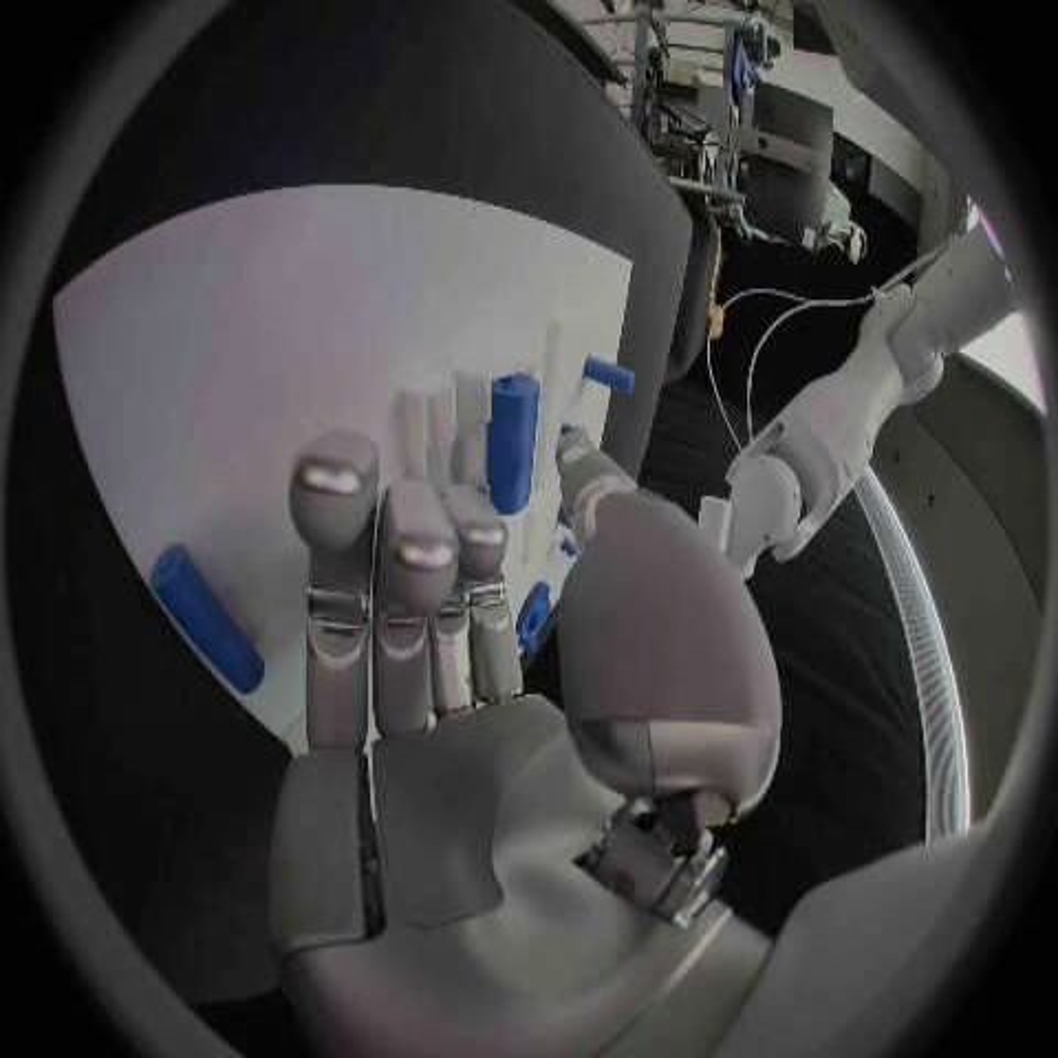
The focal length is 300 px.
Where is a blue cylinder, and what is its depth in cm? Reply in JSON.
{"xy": [516, 397], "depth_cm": 13.2}
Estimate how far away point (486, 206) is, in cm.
10.5
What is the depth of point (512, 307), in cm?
14.3
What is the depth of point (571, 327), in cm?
19.9
